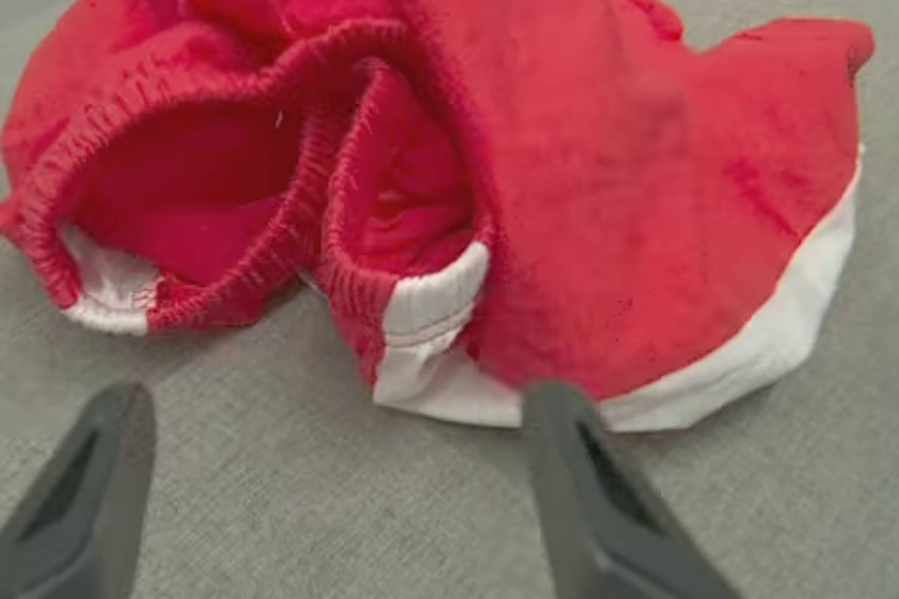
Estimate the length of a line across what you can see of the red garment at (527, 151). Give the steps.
True span ≈ 22.4 cm
Opposite edges: (55, 25), (853, 238)
Apparent span = sqrt((853 - 55)^2 + (238 - 25)^2) = 826 px
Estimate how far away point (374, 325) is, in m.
0.189
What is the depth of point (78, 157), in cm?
20.6
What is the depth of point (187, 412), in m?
0.223
